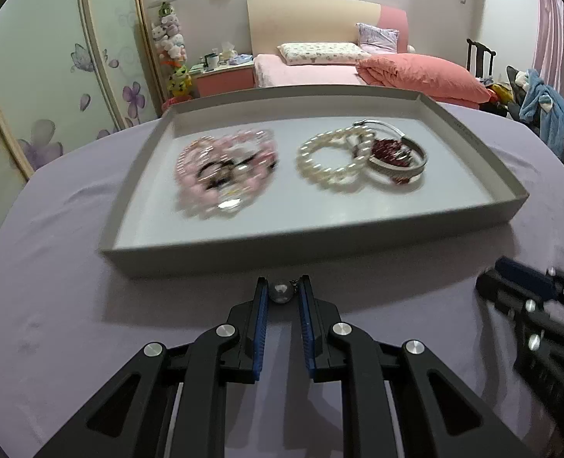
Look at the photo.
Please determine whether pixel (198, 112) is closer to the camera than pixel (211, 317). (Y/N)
N
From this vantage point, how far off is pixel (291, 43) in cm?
About 146.8 cm
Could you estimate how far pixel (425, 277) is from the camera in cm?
About 12.4 cm
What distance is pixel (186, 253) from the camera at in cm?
About 11.0 cm
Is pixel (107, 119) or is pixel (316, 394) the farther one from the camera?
Pixel (107, 119)
